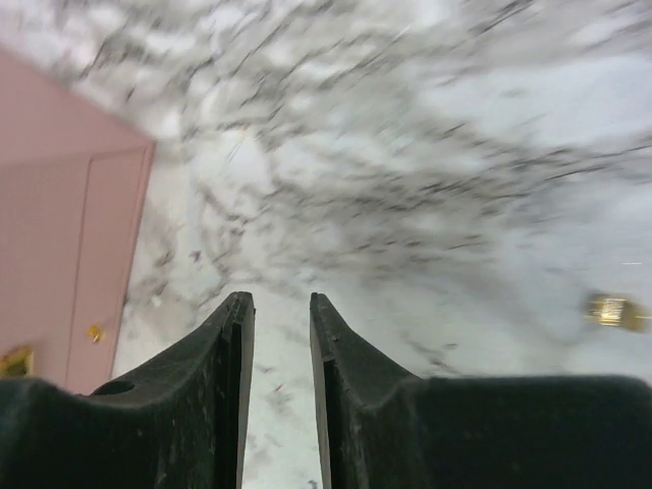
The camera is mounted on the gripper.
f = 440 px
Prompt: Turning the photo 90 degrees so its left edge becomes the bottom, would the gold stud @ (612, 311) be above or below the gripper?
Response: Above

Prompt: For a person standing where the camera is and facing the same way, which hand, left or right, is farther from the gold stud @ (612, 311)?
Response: Left

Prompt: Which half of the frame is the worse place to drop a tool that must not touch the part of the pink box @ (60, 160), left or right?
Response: Left

